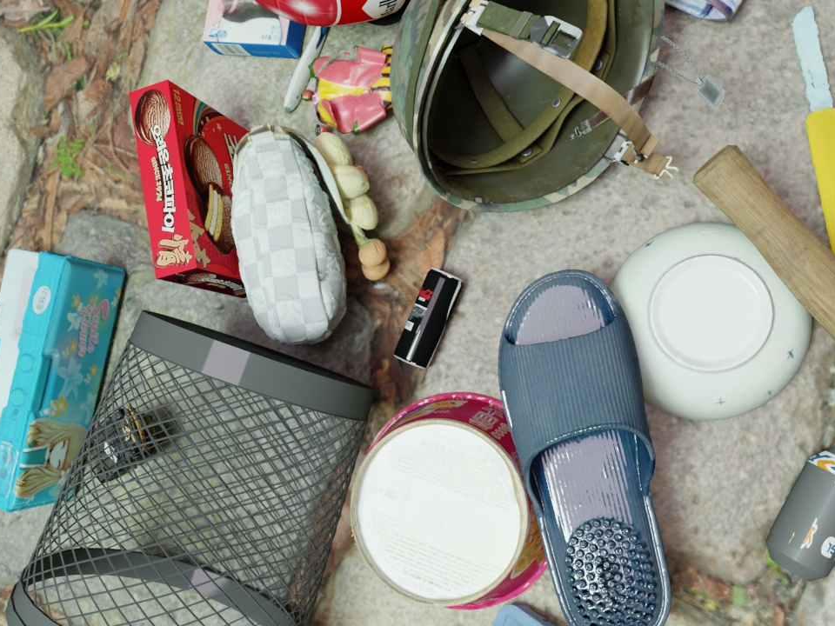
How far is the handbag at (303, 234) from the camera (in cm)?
66.0
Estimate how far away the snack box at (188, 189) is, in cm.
67.5
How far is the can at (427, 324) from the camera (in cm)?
66.5
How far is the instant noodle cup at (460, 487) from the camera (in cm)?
62.4
